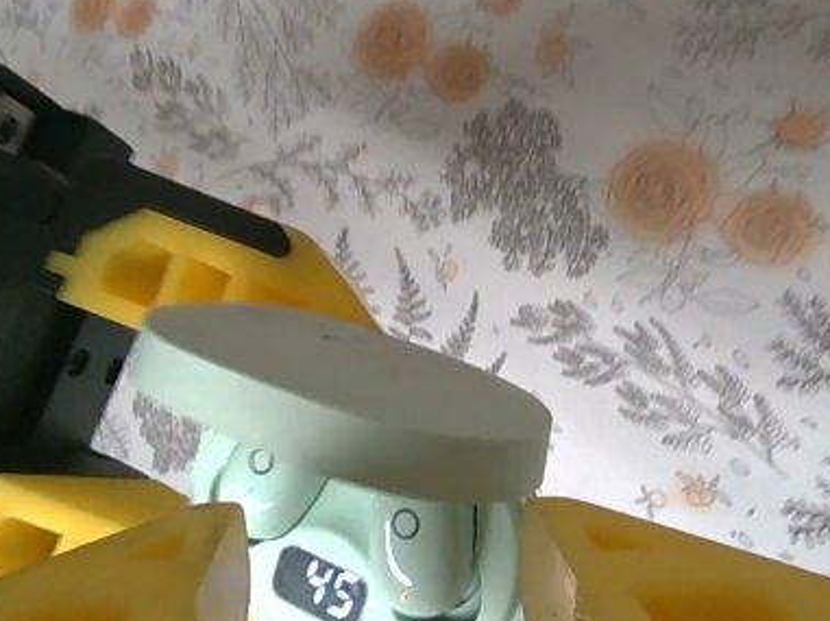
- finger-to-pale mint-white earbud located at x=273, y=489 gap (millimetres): 39
